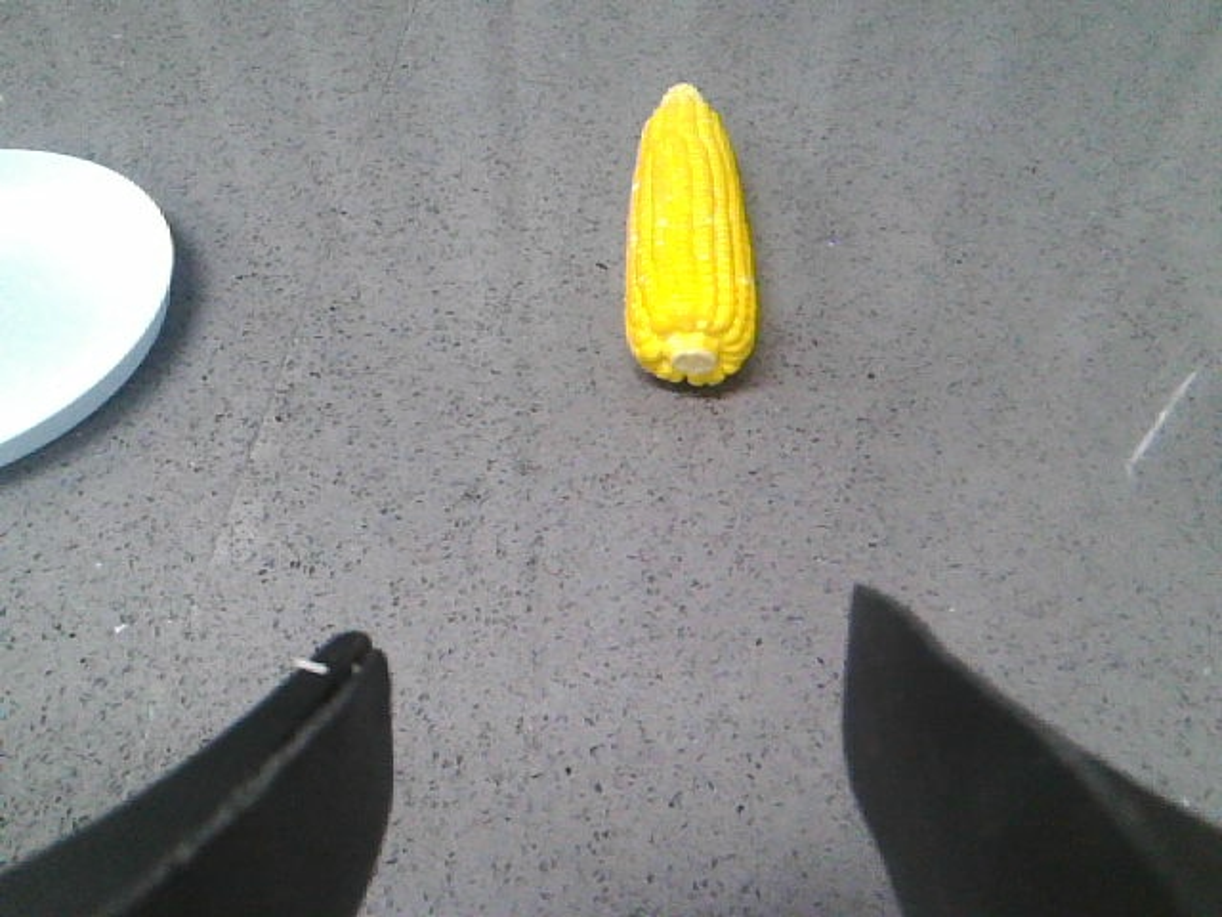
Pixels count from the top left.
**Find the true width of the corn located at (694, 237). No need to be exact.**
about 0.05 m

